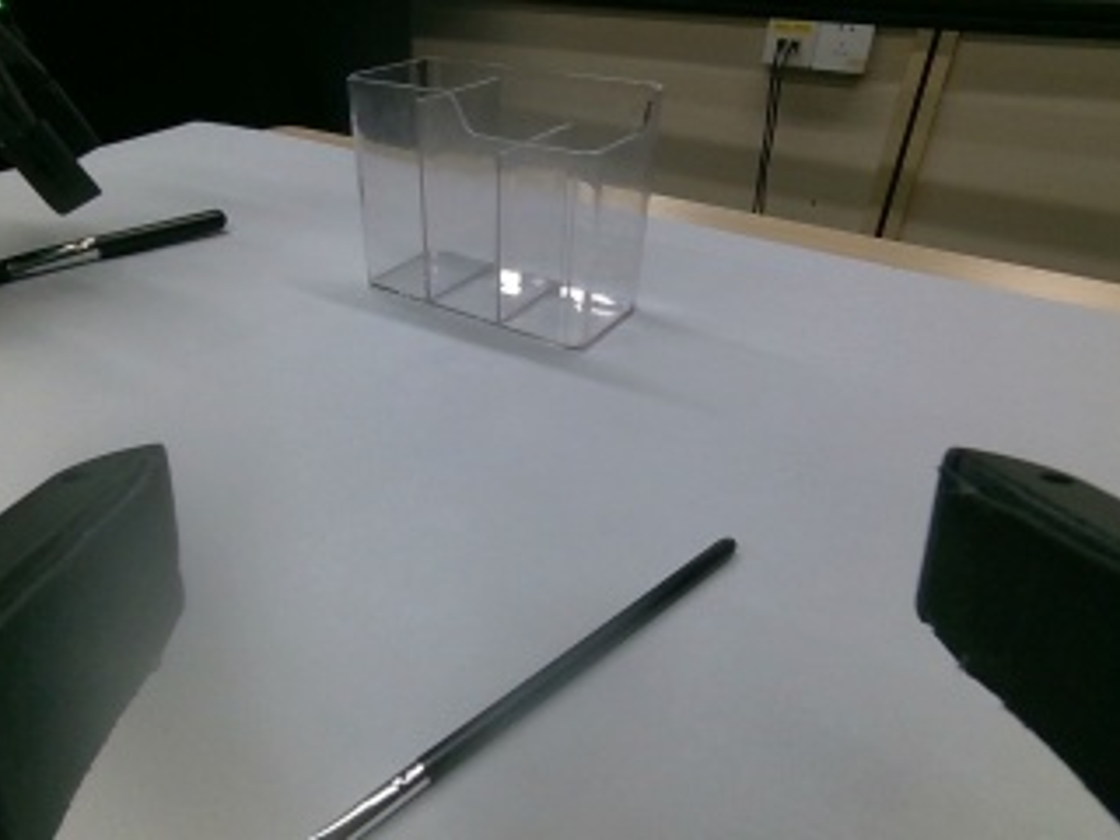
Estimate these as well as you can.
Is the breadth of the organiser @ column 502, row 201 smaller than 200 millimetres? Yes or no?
yes
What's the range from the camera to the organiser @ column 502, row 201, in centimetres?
~31.1 centimetres
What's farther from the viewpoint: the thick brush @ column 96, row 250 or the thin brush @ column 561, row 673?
the thick brush
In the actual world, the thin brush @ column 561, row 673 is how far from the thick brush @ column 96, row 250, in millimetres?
~357 millimetres
